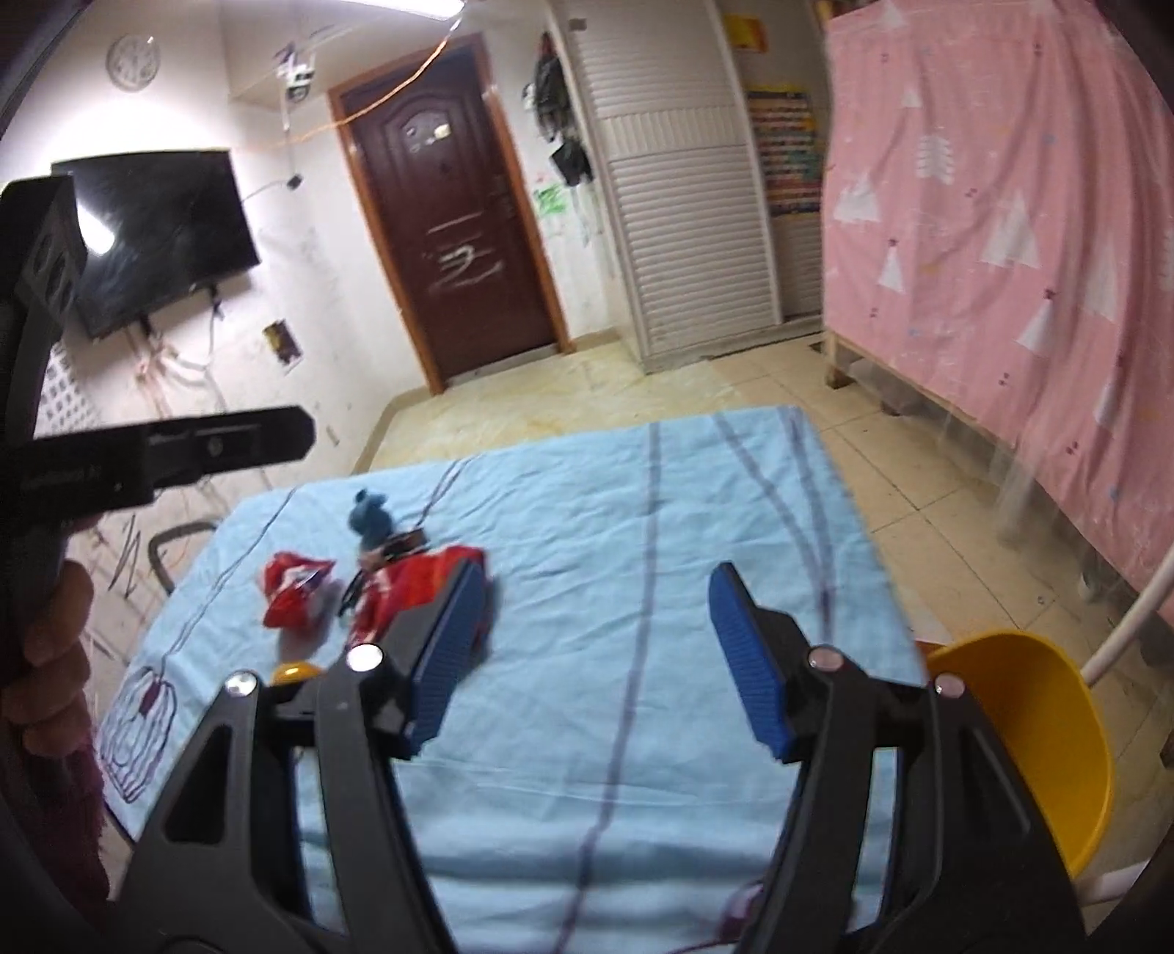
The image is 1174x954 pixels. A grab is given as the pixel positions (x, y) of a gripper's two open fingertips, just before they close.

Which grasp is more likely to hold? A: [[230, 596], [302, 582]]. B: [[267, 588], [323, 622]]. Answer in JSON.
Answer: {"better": "B", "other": "finger_hits_object"}

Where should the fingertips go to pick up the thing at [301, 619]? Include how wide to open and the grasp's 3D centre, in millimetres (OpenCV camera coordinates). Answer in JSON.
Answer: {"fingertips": [[271, 649], [317, 557]], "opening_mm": 85, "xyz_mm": [-203, 94, 246]}

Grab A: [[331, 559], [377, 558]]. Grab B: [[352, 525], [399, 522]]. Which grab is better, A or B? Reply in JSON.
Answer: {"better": "B", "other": "misses"}

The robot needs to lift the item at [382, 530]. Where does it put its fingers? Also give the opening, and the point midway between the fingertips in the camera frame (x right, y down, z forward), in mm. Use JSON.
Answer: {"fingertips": [[344, 529], [408, 519]], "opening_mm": 62, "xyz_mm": [-160, 45, 300]}

